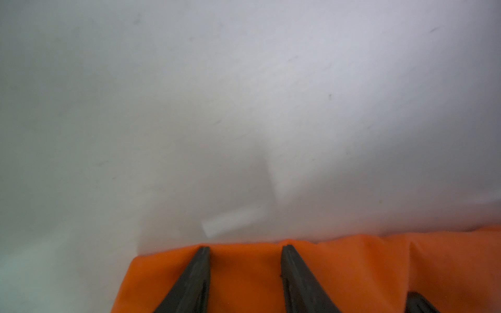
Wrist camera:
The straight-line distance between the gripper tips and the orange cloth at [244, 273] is 0.9 cm.
